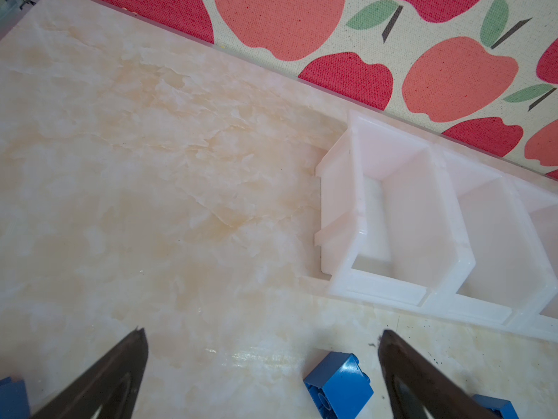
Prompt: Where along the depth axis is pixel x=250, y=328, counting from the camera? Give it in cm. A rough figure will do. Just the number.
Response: 22

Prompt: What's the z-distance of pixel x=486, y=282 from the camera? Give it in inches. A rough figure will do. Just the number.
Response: 13

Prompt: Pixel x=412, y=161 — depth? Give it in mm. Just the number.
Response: 316

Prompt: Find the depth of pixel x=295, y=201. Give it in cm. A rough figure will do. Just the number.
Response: 29

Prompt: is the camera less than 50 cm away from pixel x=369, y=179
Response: yes

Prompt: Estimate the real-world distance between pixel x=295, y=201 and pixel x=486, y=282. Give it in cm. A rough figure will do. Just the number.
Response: 26

